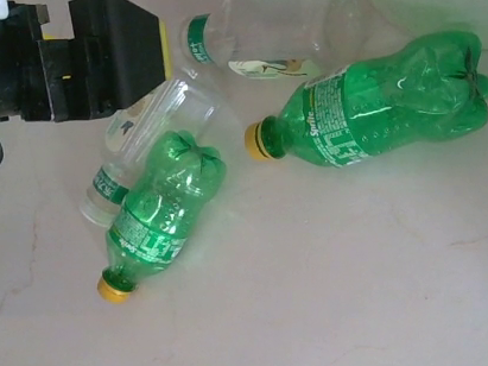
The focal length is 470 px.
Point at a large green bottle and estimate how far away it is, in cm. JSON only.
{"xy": [420, 93], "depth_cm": 25.5}
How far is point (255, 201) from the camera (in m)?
0.37
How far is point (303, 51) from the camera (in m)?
0.31
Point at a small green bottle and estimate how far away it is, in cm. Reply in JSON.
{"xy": [183, 176], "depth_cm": 35.0}
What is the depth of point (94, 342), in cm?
45.2
